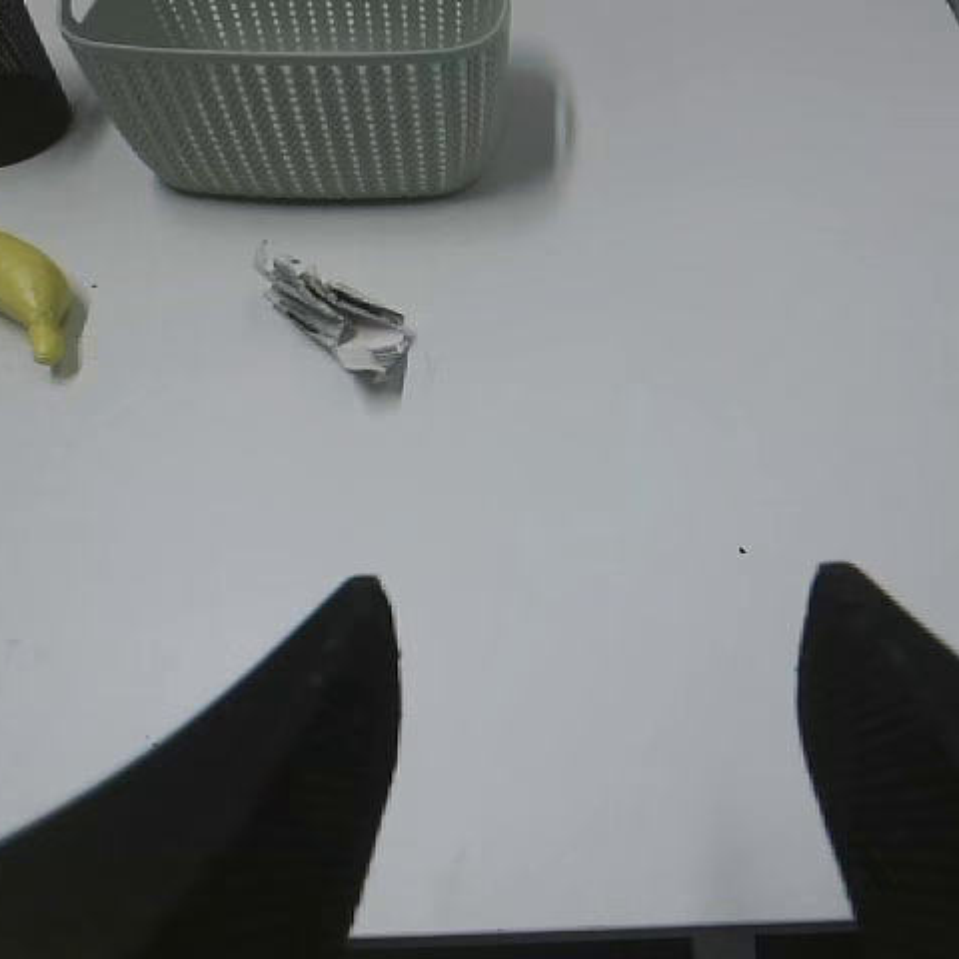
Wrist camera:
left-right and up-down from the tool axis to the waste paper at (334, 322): left by 11.4 cm / down by 5.9 cm
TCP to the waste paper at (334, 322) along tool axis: 32.5 cm
